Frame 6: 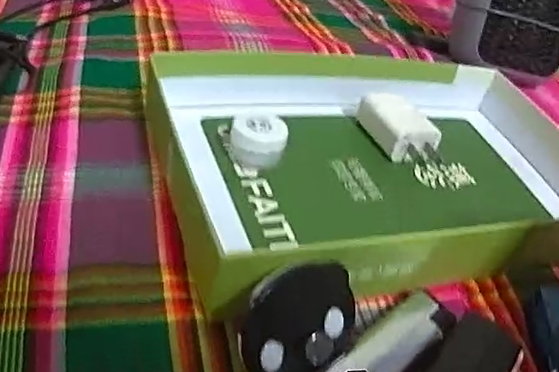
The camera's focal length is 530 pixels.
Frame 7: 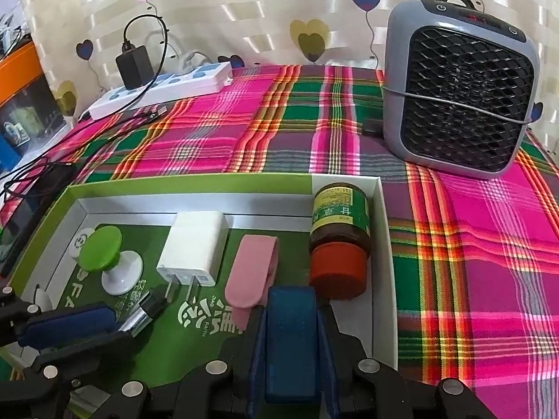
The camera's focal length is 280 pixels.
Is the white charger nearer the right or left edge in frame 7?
left
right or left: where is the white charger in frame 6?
right
